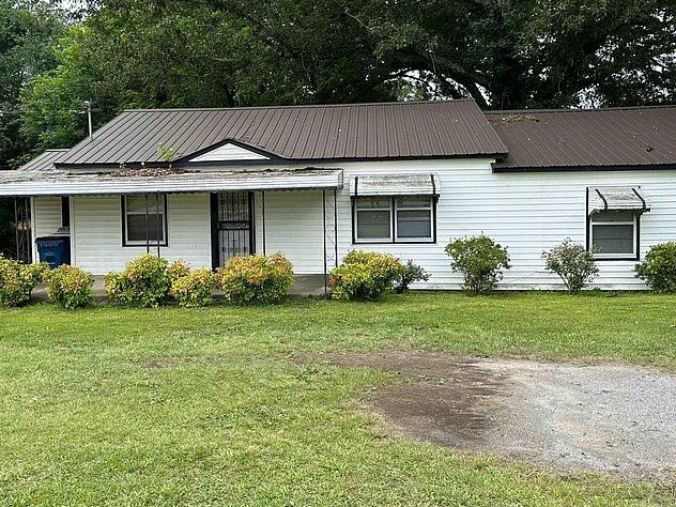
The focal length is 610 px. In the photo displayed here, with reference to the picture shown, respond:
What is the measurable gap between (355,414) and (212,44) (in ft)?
57.3

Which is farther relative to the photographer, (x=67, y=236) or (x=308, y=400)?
(x=67, y=236)

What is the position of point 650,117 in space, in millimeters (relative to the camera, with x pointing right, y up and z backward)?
(7527, 3325, -15264)

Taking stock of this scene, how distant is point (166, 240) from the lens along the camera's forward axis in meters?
13.4

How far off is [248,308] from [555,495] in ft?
22.8

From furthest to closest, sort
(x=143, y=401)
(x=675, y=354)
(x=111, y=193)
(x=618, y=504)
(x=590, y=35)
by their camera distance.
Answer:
(x=590, y=35) → (x=111, y=193) → (x=675, y=354) → (x=143, y=401) → (x=618, y=504)

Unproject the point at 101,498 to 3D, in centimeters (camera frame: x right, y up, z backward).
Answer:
(-145, -149, -374)

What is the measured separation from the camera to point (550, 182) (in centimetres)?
1283

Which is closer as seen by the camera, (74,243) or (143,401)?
(143,401)

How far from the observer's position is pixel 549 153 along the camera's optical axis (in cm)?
1323

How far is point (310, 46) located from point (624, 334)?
14.8 metres

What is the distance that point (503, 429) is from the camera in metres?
5.10

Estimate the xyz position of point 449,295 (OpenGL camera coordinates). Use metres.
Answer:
(2.14, -0.80, -12.15)

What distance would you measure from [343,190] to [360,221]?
765mm

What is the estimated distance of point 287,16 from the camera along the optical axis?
64.7ft

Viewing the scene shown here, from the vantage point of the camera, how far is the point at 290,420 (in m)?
5.14

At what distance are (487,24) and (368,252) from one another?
35.2 feet

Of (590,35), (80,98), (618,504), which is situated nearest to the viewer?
(618,504)

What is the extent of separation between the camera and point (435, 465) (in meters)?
4.34

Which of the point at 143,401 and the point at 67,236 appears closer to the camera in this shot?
the point at 143,401

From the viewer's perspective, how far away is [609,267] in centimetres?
1295

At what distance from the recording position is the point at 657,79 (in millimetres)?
20797

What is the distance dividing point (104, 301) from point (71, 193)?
2.13 meters
